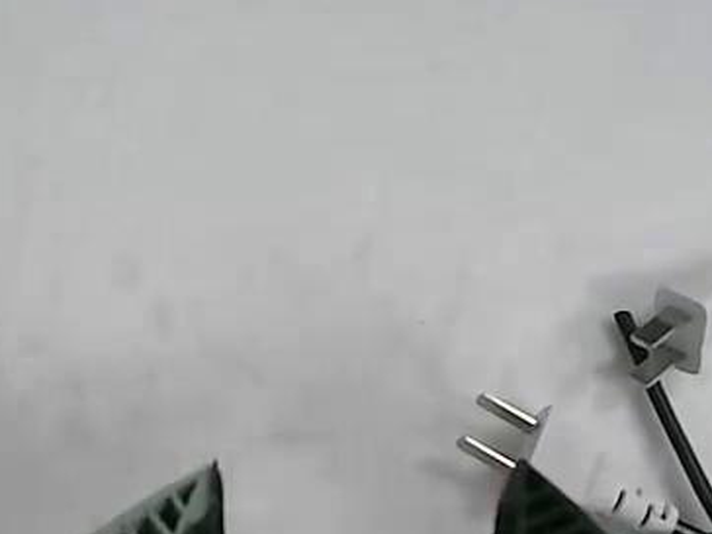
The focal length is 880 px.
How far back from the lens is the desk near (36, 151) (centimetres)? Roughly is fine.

25 centimeters

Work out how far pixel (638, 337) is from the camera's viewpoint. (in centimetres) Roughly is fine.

24 centimeters

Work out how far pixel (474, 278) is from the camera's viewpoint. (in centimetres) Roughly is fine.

25 centimeters

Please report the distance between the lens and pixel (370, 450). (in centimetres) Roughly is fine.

22 centimeters

